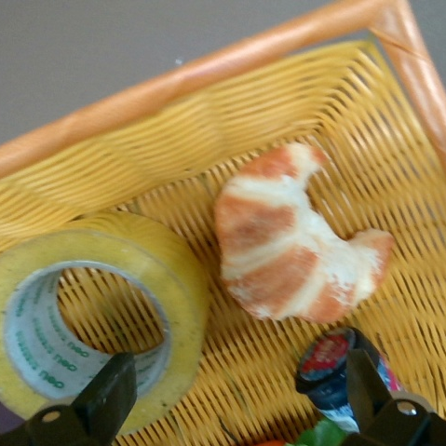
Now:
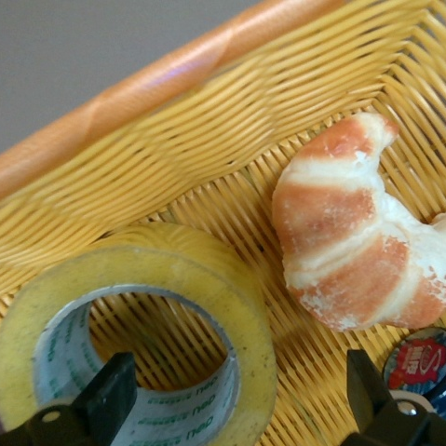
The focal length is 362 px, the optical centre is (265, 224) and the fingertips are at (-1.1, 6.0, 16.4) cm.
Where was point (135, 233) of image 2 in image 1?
[103, 219]
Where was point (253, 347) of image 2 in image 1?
[183, 323]
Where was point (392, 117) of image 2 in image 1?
[327, 147]
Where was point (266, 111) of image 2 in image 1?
[217, 133]
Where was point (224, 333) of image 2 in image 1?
[161, 309]
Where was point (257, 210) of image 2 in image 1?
[208, 211]
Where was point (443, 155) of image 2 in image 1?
[366, 184]
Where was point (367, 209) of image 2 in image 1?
[286, 223]
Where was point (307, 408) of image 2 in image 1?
[237, 383]
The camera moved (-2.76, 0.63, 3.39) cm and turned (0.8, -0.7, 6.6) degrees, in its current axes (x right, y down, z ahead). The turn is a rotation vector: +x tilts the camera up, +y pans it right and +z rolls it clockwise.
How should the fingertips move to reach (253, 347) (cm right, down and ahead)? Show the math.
Match in image 1: (183, 323)
Lens distortion: small
With the camera's turn undone = (183, 323) rotated by (-0.8, 0.7, -6.6) degrees = (200, 337)
Shift in x = 200 - 253 = -53 px
Pixels from centre = 200 - 265 = -65 px
Depth = (focal length * move right - pixels from centre * move ahead) / shift = (362 * (-2.76) - (-65) * 3.39) / (-53) = (-999.12 - (-220.35)) / (-53) = -778.77 / (-53) = 14.7 cm
Right of the camera = (x - centre x) * depth / focal length = (253 - 265) * 14.7 / 362 = -0.5 cm
Down from the camera = (y - centre y) * depth / focal length = (347 - 224) * 14.7 / 362 = 5.0 cm
From the fingertips = (right, down, depth) - fingertips = (-0.5, 5.0, 14.7) - (-1.1, 6.0, 16.4) = (0.6, -1.0, -1.7) cm
Is that point where the fingertips would close? maybe
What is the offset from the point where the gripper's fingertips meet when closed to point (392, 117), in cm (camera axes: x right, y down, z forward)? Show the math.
Match in image 1: (327, 147)
Lens distortion: small
With the camera's turn undone = (327, 147) rotated by (-0.8, 0.7, -6.6) degrees = (322, 145)
Shift in x = 322 - 392 = -70 px
Pixels from centre = 322 - 265 = 57 px
Depth = (focal length * move right - pixels from centre * move ahead) / shift = (362 * (-2.76) - 57 * 3.39) / (-70) = (-999.12 - 193.23) / (-70) = -1192.35 / (-70) = 17.0 cm
Right of the camera = (x - centre x) * depth / focal length = (392 - 265) * 17.0 / 362 = 6.0 cm
Down from the camera = (y - centre y) * depth / focal length = (117 - 224) * 17.0 / 362 = -5.0 cm
From the fingertips = (right, down, depth) - fingertips = (6.0, -5.0, 17.0) - (-1.1, 6.0, 16.4) = (7.1, -11.0, 0.6) cm
Is that point where the fingertips would close? no
